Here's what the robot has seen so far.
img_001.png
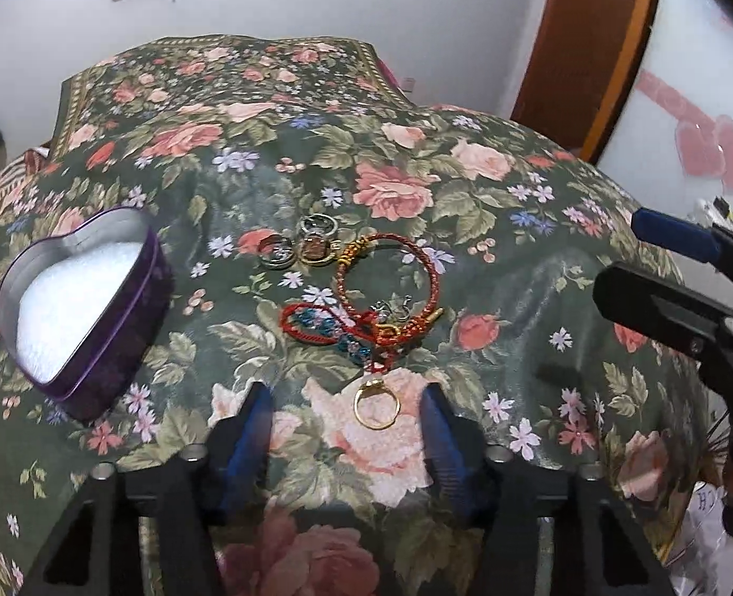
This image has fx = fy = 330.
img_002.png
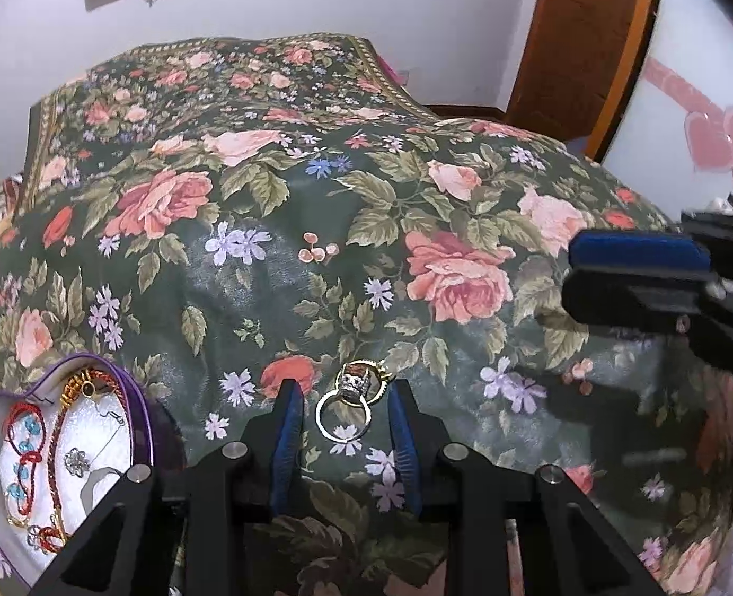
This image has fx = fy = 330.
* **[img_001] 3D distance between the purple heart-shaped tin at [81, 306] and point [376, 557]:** 6 inches.
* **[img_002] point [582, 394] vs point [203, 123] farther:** Point [203, 123].
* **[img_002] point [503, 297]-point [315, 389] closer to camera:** Point [315, 389].
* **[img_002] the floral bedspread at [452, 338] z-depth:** 5 inches.
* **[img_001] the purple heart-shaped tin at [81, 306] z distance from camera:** 4 inches.
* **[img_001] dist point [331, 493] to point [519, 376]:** 3 inches.
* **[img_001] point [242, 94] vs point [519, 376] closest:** Point [519, 376].
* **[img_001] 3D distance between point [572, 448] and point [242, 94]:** 18 inches.
